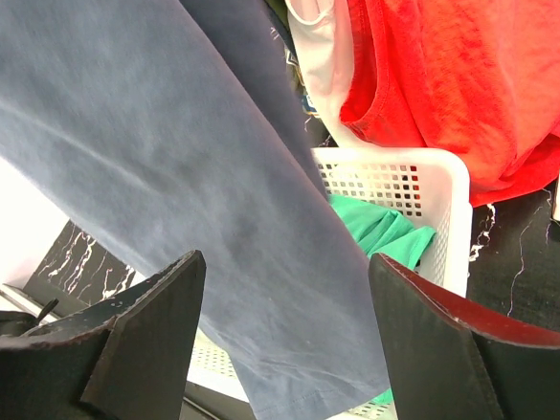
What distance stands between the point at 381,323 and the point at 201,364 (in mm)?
281

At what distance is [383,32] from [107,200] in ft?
0.72

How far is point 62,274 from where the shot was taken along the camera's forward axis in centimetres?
67.8

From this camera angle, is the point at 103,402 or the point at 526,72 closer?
the point at 103,402

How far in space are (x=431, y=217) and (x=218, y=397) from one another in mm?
327

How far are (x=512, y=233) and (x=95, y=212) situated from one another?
0.40m

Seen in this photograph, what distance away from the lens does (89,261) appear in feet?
2.17

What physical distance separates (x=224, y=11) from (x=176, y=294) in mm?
125

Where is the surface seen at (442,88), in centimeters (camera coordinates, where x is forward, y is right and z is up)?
(31.0, 13.6, 10.2)

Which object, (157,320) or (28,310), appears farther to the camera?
(28,310)

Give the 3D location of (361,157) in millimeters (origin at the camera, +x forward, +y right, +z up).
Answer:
(400, 87, 56)

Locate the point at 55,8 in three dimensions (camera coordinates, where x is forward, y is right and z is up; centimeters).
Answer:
(14.6, -8.7, 7.8)

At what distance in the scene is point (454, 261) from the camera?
0.31 m

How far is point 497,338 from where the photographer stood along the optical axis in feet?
0.21

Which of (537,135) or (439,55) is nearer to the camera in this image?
(439,55)

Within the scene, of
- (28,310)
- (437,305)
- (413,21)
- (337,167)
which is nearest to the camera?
(437,305)

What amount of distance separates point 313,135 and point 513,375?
0.55m

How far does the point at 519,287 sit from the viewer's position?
369 mm

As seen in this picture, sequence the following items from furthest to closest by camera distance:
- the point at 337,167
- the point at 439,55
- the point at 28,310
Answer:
the point at 28,310 → the point at 337,167 → the point at 439,55

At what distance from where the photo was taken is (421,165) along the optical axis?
37.4 cm

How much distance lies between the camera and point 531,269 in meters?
0.37

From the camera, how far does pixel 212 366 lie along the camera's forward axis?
0.36 m

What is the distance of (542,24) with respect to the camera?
0.32 meters
